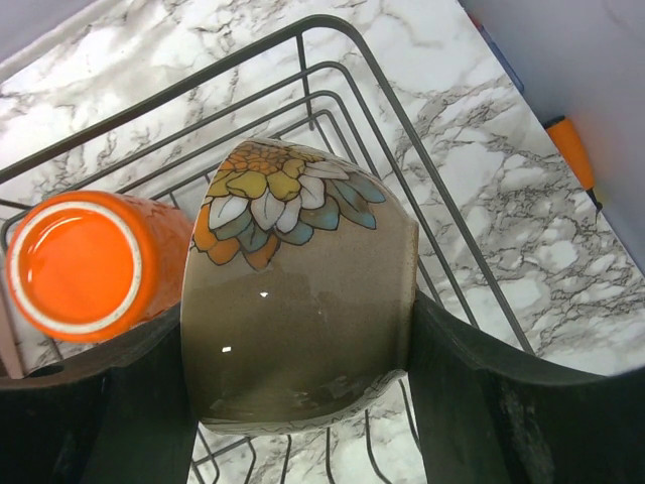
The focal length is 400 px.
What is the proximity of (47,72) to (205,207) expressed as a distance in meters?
0.312

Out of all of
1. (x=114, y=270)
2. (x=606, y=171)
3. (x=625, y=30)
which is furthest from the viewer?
(x=606, y=171)

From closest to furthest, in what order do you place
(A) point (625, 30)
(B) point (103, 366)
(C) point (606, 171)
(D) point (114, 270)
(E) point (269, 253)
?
(B) point (103, 366) → (E) point (269, 253) → (D) point (114, 270) → (A) point (625, 30) → (C) point (606, 171)

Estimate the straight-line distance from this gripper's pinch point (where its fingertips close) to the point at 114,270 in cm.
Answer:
11.8

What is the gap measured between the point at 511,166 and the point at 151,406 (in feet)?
0.997

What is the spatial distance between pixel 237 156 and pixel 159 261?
0.114 metres

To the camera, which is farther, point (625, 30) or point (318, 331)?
point (625, 30)

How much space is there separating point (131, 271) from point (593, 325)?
330 mm

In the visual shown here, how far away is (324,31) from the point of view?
31.3 centimetres

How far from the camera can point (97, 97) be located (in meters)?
0.317

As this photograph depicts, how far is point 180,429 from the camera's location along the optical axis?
0.334ft

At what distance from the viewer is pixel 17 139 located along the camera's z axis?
1.049 feet

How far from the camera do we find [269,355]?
0.106 metres

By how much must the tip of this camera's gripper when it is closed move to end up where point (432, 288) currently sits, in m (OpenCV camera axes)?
(0.090, 0.015, 0.160)

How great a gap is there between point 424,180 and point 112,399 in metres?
0.277

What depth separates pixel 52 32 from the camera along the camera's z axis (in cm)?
32.1

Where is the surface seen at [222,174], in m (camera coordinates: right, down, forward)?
(-0.031, -0.021, 0.118)

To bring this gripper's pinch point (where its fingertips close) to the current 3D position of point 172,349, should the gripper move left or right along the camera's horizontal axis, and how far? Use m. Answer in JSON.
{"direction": "left", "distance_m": 0.032}

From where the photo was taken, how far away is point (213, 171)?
0.315 meters

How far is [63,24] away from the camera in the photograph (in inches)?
12.65

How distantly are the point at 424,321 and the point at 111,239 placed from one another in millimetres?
171

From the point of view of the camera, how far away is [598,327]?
1.002 ft

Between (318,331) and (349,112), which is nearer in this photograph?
(318,331)

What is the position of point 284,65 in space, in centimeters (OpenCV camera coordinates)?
(-3.2, -14.3, 31.4)

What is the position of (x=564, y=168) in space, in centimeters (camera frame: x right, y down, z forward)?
(18.7, -5.9, 30.6)

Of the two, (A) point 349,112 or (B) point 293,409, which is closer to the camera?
(B) point 293,409

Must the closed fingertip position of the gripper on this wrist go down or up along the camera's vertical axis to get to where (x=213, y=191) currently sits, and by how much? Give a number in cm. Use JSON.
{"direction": "up", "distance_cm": 3.5}
